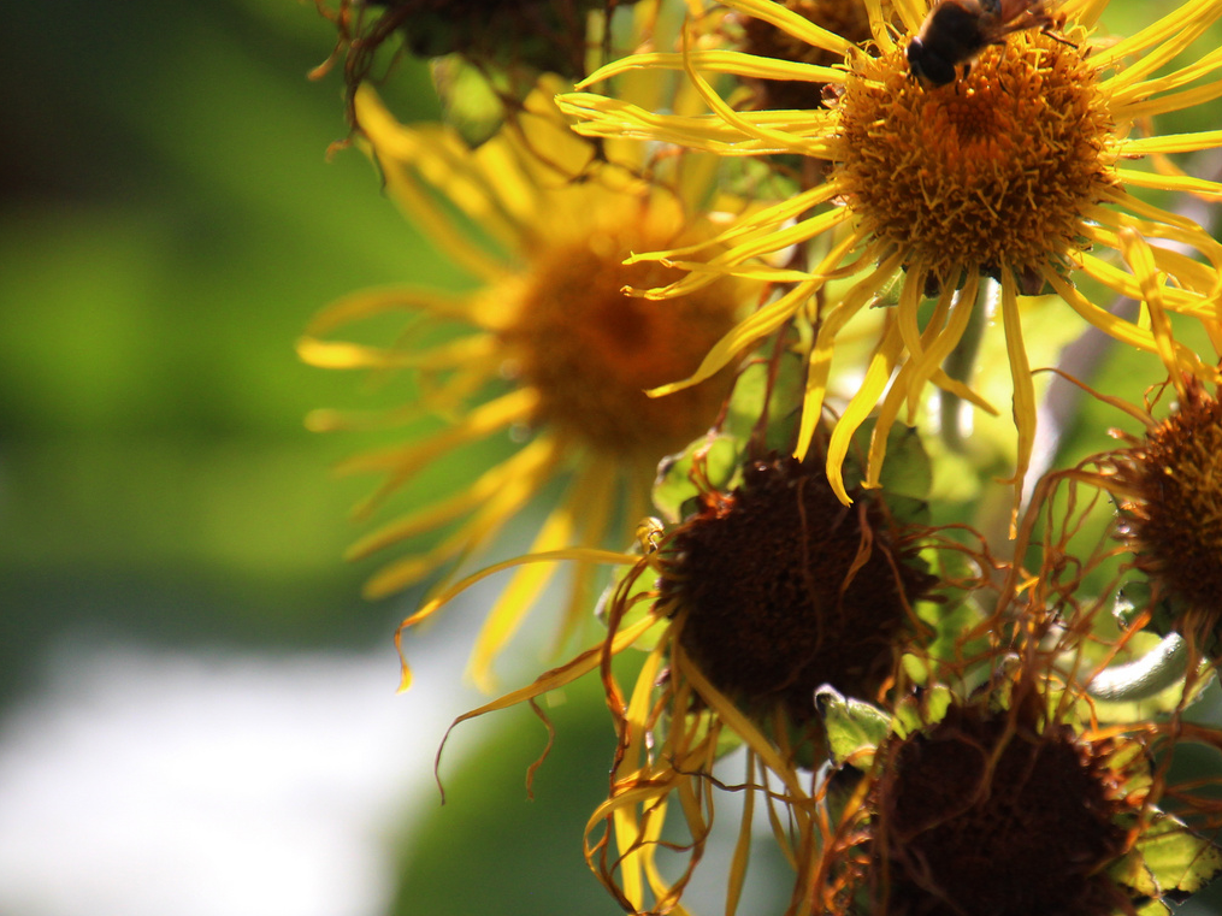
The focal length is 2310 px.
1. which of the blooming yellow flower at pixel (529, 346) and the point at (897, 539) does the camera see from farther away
blooming yellow flower at pixel (529, 346)
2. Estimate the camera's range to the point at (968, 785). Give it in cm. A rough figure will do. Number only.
18
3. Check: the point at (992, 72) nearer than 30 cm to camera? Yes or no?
yes
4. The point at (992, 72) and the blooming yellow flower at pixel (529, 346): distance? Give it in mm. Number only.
91
